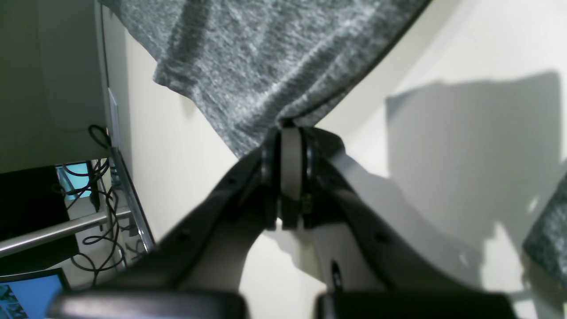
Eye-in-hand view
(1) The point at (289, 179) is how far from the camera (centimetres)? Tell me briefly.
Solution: Estimated at 9.3cm.
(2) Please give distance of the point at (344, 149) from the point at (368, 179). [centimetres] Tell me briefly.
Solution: Estimated: 1.7cm.
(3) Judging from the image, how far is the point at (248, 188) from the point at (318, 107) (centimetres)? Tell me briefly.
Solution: Around 5.6cm.
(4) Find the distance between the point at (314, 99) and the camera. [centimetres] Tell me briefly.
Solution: About 11.6cm from the camera.
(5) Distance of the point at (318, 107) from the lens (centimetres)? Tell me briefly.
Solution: The depth is 11.8cm.
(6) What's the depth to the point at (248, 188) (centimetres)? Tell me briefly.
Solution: Approximately 8.7cm.
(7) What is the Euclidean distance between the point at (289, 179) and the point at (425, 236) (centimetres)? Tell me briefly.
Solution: The distance is about 5.7cm.
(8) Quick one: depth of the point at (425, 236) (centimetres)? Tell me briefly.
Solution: That's 9.2cm.
